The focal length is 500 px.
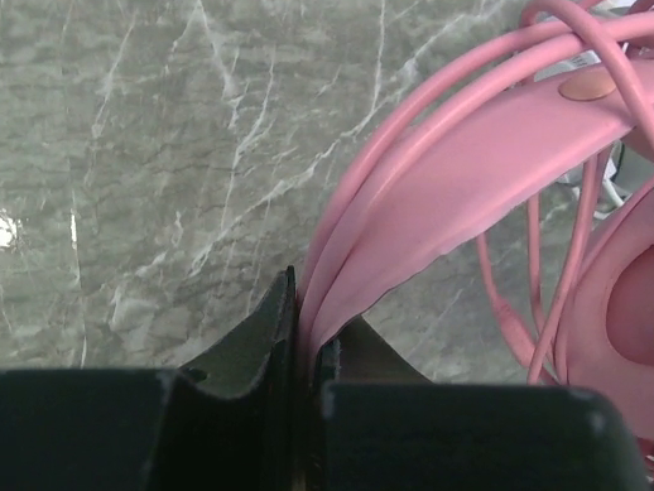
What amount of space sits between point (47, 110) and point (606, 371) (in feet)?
0.922

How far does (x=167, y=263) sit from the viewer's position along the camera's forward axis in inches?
10.80

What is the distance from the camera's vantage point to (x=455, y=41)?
38.4 centimetres

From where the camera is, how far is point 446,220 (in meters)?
0.093

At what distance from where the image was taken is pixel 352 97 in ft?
1.104

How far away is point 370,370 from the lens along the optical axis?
8.0 cm

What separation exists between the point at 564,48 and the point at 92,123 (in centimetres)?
23.7

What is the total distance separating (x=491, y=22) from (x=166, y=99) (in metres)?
0.283

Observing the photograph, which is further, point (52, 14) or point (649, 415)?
point (52, 14)

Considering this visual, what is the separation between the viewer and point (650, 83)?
0.329 ft

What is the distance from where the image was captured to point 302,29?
320mm

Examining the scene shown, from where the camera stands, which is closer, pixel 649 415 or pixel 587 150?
pixel 587 150

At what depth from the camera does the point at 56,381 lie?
3.6 cm

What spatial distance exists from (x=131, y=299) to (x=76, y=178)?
0.226 feet

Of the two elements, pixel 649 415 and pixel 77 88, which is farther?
pixel 77 88

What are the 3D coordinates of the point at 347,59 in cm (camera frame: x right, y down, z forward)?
(1.4, -12.8, 33.6)

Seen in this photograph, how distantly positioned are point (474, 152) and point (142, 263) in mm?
215

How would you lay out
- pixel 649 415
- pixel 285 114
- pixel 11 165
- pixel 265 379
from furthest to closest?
pixel 285 114 → pixel 11 165 → pixel 649 415 → pixel 265 379

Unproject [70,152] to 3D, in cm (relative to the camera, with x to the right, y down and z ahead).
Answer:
(-13.2, -4.8, 25.4)

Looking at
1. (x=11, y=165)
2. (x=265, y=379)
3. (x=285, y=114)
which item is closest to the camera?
(x=265, y=379)

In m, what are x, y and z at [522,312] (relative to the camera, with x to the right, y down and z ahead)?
(0.160, 0.055, 0.402)

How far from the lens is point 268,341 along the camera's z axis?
93 mm
